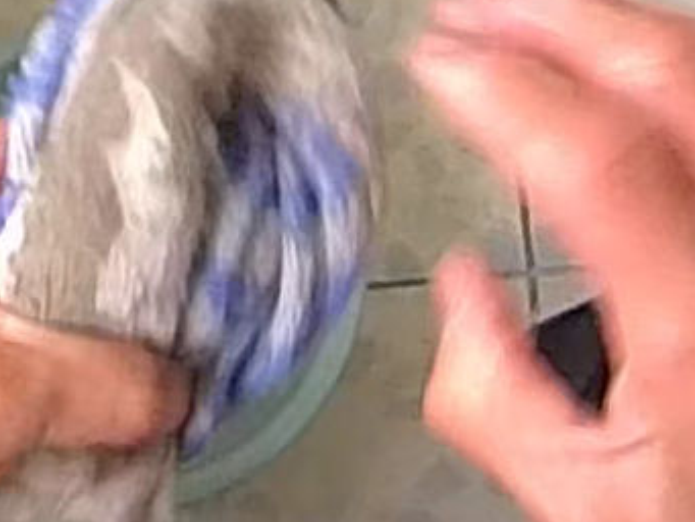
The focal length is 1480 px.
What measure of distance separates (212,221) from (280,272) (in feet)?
0.073

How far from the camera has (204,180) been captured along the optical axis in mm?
313

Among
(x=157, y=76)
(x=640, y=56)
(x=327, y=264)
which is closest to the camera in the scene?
(x=640, y=56)

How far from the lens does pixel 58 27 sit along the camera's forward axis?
12.75 inches

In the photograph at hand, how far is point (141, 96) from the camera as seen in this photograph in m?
0.301

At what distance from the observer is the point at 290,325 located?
0.338 m

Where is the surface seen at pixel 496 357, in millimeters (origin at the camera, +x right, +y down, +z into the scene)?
(29, 19, 289)

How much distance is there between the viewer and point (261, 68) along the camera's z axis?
32.3 cm

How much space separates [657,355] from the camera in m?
0.254

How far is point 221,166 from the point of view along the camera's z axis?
31.7 centimetres

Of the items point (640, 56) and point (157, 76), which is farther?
point (157, 76)

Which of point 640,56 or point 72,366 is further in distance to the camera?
point 72,366

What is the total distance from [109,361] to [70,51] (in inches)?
2.69

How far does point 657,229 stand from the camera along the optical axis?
251mm

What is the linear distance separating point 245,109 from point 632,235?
105 mm

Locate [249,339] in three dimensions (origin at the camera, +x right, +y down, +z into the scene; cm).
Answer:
(-2.3, 1.9, 34.9)

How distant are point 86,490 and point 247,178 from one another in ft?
0.273

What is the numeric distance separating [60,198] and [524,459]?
109mm

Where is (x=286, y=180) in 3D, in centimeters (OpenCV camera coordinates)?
(-1.3, -1.8, 32.3)

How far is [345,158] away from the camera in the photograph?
1.062 feet

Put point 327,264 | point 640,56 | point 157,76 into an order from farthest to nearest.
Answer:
1. point 327,264
2. point 157,76
3. point 640,56

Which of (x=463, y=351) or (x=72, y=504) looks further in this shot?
(x=72, y=504)

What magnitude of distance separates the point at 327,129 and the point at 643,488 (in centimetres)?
10.4
